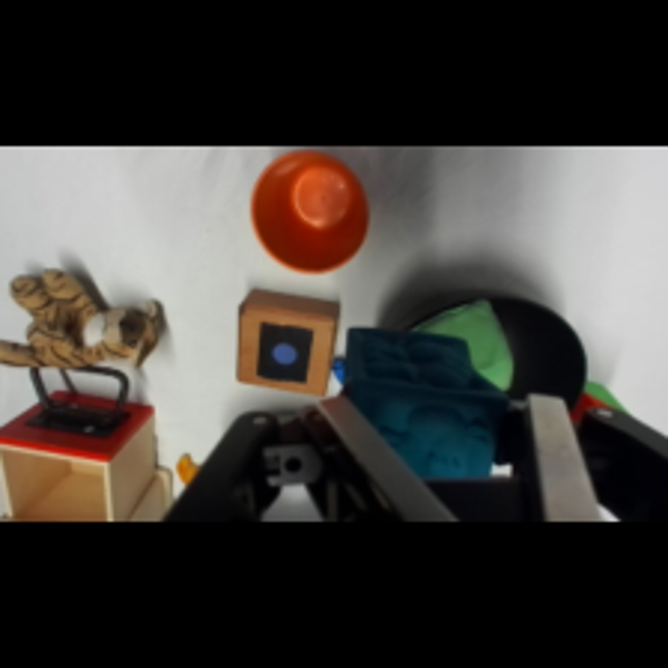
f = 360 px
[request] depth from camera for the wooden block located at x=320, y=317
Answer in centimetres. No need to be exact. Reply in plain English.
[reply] The estimated depth of the wooden block located at x=320, y=317 from the camera is 32 centimetres.
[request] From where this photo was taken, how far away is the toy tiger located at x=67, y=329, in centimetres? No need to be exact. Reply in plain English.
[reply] The camera sees the toy tiger located at x=67, y=329 at a depth of 33 centimetres.
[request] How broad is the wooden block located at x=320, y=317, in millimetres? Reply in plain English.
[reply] To grasp the wooden block located at x=320, y=317, the gripper must open about 88 millimetres.
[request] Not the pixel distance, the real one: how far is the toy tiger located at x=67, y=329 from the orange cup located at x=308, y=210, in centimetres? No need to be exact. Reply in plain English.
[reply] Straight-line distance, the toy tiger located at x=67, y=329 to the orange cup located at x=308, y=210: 25 centimetres.
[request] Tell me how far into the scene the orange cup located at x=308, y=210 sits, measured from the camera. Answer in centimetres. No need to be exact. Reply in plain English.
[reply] The camera is separated from the orange cup located at x=308, y=210 by 31 centimetres.
